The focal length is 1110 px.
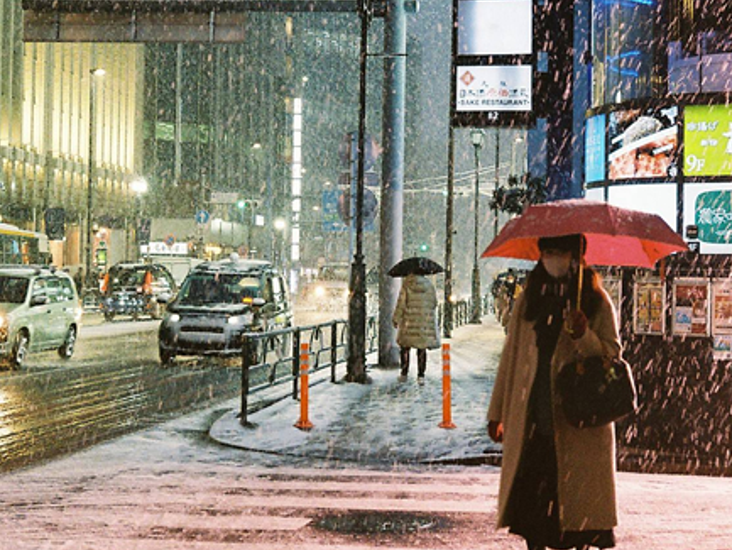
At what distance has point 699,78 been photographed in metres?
13.2

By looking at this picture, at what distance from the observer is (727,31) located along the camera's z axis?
13557mm

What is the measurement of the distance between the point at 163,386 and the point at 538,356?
13426 millimetres

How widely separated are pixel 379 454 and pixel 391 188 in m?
9.75

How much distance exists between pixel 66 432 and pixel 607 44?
806 cm

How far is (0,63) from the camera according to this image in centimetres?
6414

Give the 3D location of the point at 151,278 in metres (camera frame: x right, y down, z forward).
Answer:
(-8.18, 0.13, 42.06)

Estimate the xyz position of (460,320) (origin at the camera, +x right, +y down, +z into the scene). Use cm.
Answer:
(345, 166, 4065)

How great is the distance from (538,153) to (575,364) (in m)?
38.9

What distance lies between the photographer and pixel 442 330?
120 feet

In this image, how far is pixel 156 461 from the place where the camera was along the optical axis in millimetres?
10905

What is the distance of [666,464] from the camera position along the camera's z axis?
11302mm

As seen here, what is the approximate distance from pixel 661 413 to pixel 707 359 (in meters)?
0.76

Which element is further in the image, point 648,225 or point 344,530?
point 344,530

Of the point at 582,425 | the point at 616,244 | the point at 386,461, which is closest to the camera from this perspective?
the point at 582,425

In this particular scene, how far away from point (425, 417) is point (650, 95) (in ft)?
15.8

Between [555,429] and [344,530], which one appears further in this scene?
[344,530]

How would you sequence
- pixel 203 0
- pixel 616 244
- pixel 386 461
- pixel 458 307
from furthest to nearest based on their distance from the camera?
pixel 458 307 > pixel 203 0 > pixel 386 461 > pixel 616 244

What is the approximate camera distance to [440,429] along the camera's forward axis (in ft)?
42.4

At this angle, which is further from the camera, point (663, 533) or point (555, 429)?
point (663, 533)

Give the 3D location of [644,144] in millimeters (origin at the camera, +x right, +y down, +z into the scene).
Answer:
(3148, -1471, 12559)

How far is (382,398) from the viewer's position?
53.3ft

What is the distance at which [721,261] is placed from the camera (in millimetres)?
12079
